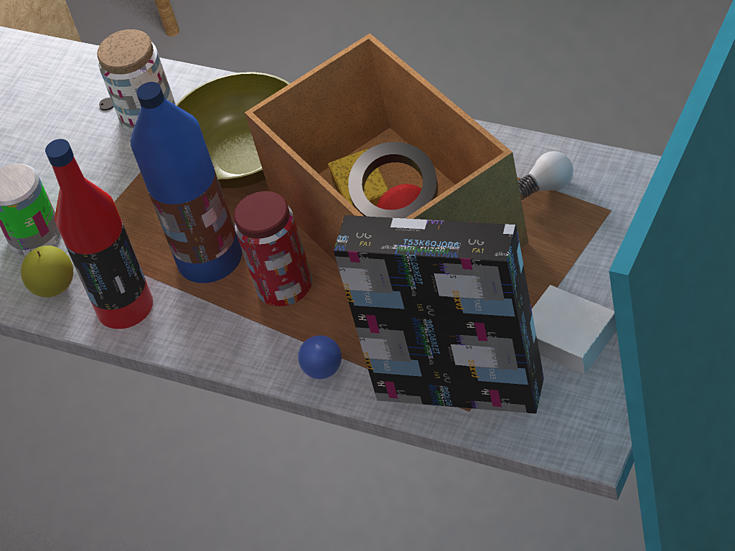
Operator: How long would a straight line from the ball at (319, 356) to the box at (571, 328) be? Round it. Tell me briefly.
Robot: Roughly 0.3 m in a straight line.
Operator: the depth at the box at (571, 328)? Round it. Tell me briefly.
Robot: The camera is 2.4 m from the box at (571, 328).
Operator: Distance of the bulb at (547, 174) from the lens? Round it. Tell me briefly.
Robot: 2.6 m from the camera.
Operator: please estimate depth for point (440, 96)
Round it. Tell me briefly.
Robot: Estimated at 2.5 m.
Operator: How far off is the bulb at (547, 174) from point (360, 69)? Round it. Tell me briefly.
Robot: Roughly 0.3 m in a straight line.
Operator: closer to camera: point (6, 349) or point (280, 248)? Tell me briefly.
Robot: Point (280, 248).
